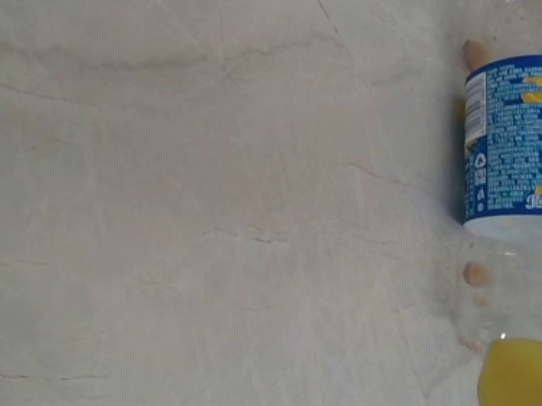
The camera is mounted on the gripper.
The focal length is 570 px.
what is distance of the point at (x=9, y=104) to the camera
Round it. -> 7 in
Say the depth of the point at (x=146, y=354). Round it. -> 8 in
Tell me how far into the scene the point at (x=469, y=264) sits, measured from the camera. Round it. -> 12 in
